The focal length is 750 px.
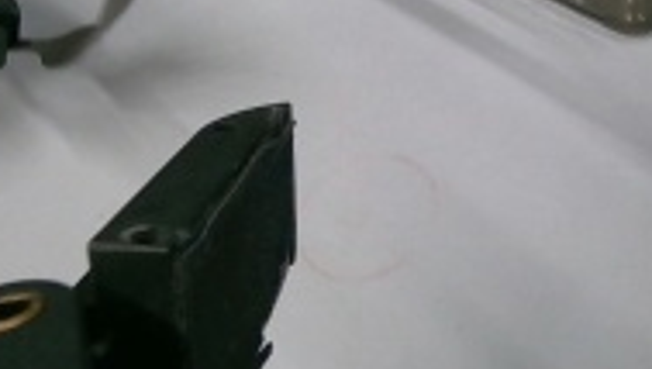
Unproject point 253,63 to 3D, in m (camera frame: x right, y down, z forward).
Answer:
(-0.023, -0.041, 0.257)

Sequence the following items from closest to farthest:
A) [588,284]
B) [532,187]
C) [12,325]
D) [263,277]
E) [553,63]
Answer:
[12,325]
[263,277]
[588,284]
[532,187]
[553,63]

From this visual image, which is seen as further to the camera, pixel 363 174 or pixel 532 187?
pixel 363 174

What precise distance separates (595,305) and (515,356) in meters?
0.02

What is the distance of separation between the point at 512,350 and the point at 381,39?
115mm

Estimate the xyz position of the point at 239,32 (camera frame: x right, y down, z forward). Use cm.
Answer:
(-3.0, -5.4, 27.0)

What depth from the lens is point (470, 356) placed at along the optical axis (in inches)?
6.73

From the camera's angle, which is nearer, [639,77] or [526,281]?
[526,281]

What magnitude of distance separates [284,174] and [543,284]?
100 mm

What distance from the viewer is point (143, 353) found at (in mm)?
73

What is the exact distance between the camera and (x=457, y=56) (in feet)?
0.75

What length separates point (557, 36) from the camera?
21.8 centimetres

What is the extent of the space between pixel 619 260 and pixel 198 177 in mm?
122

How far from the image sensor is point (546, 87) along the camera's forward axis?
0.21 metres

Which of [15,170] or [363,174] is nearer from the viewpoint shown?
[363,174]

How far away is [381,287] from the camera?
0.19 metres

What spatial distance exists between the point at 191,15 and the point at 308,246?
0.397 feet

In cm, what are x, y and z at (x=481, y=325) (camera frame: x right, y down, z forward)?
(3.6, 3.3, 17.4)

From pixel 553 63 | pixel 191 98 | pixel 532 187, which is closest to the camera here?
pixel 532 187

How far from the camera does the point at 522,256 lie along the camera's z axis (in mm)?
180

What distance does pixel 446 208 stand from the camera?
0.20 m

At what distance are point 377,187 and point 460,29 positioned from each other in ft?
0.21

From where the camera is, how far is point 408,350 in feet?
0.58
